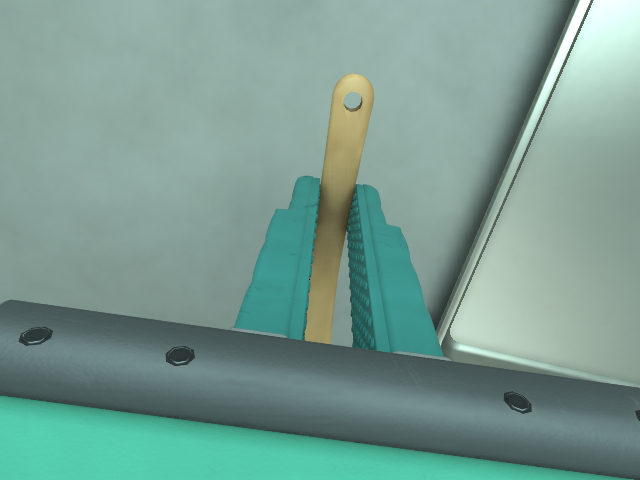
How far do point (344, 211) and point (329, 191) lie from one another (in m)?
0.01

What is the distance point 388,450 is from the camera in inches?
2.41

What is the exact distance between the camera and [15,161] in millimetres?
289

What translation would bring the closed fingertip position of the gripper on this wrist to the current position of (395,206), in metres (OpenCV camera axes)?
(0.046, -0.006, 0.088)

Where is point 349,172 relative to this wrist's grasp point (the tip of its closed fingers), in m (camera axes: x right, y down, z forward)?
(0.007, -0.013, -0.015)

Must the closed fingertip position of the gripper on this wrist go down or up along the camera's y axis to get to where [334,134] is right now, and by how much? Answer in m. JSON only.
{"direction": "up", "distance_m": 0.028}

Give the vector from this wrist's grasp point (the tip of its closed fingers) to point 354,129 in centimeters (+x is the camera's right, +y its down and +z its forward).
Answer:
(0.8, -3.0, -2.3)

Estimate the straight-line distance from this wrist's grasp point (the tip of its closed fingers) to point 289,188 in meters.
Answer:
0.09

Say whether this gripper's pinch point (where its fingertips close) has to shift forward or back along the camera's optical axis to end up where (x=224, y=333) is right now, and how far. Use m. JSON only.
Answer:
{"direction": "back", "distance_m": 0.129}

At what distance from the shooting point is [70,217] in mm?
304

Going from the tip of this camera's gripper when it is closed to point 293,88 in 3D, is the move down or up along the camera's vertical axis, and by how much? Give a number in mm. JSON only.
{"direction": "up", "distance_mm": 78}

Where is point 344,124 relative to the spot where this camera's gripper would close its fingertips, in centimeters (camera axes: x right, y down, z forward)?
(0.4, -3.2, -2.4)

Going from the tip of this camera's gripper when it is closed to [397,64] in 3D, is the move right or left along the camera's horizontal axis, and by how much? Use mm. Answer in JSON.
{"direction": "right", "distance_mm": 41}

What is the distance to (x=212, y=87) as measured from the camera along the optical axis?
0.27 meters

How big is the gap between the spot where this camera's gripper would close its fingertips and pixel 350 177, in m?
0.02

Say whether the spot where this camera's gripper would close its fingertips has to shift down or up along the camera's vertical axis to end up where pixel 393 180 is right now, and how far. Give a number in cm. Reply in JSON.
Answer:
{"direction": "up", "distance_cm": 2.3}

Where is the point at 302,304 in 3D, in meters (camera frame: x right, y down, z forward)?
(-0.004, 0.017, 0.109)

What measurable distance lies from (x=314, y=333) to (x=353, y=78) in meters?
0.13

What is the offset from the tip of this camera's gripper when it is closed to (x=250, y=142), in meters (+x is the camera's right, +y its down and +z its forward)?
(-0.053, -0.047, 0.073)
